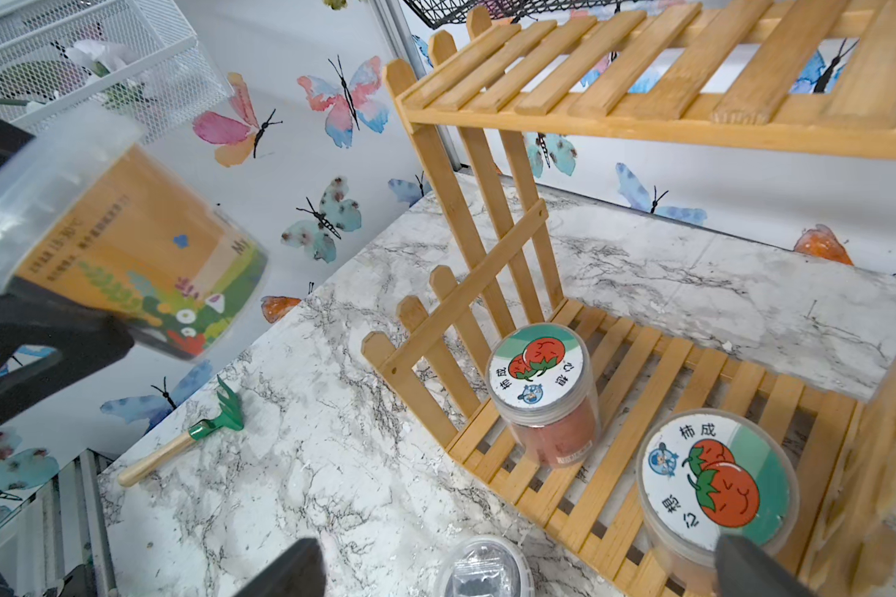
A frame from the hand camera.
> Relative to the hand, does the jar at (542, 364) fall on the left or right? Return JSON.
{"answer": "right"}
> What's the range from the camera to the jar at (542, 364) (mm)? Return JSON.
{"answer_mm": 320}
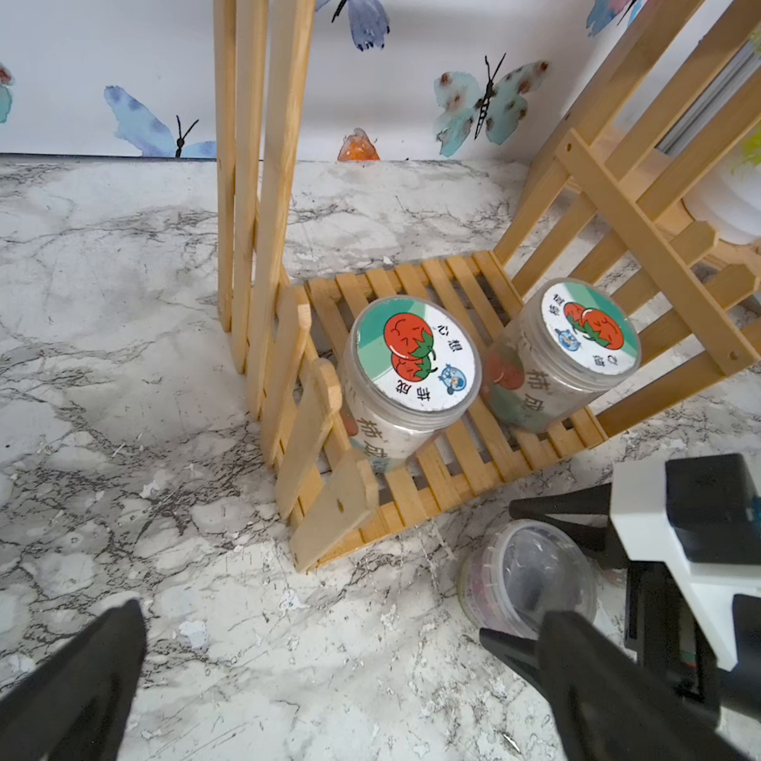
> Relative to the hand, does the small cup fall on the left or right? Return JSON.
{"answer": "right"}
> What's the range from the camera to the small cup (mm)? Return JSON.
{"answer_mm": 258}
